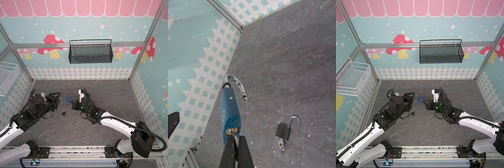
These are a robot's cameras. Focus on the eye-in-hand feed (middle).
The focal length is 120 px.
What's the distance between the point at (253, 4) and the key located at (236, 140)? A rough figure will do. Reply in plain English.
The estimated distance from the key located at (236, 140) to the point at (253, 4) is 654 millimeters.
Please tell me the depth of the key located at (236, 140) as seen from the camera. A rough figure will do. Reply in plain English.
The key located at (236, 140) sits 89 millimeters from the camera.
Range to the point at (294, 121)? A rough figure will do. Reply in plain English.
The point at (294, 121) appears at a camera distance of 322 millimeters.
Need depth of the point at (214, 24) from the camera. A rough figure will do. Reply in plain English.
Along the camera's viewing axis, the point at (214, 24) is 661 millimeters out.
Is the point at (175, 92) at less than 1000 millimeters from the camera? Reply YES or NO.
YES
